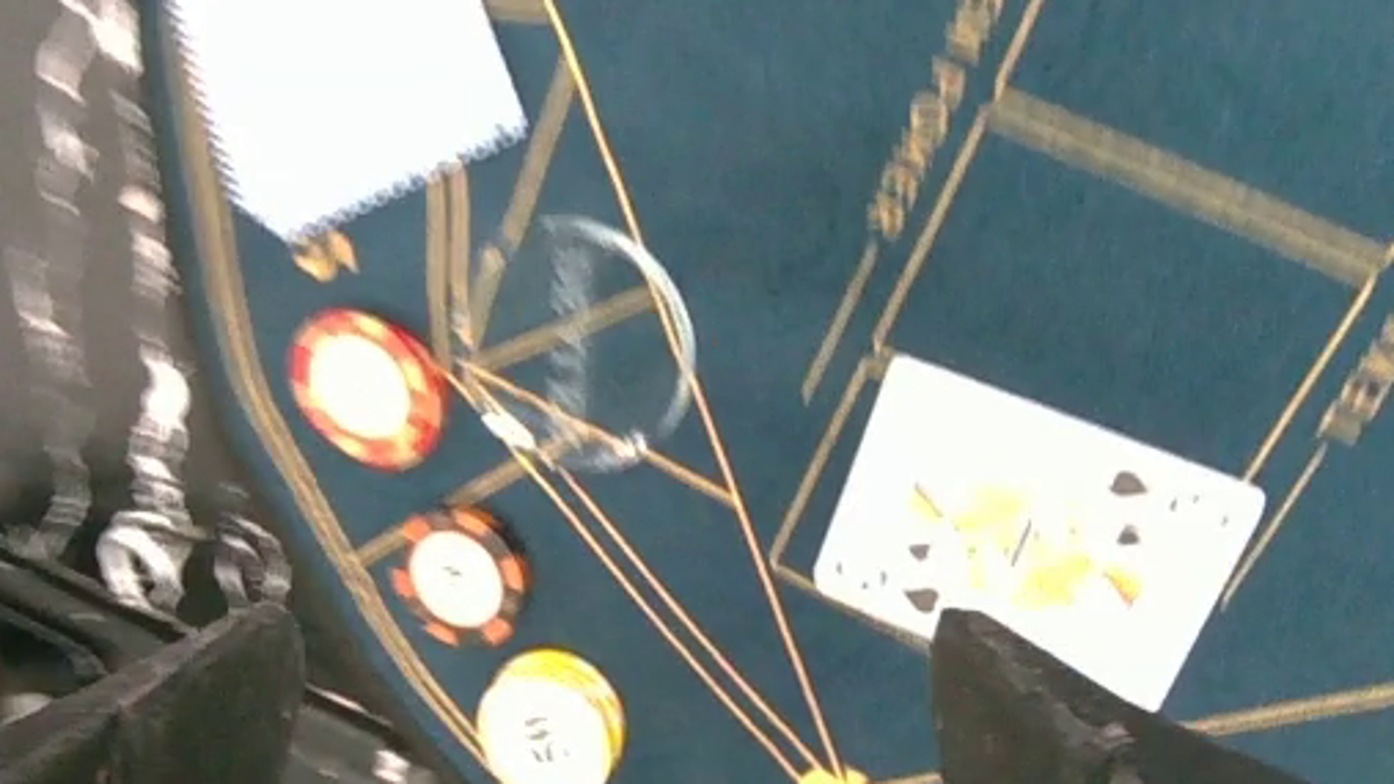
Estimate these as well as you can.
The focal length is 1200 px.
(1) I need the width of the red-and-white chip near (364, 375).
Options: 8.0 centimetres | 2.8 centimetres | 1.7 centimetres | 4.8 centimetres
Solution: 4.8 centimetres
(2) For the dealt card and the red-and-white chip near (364, 375), whose distance to the camera is larger?
Options: the dealt card | the red-and-white chip
Solution: the red-and-white chip
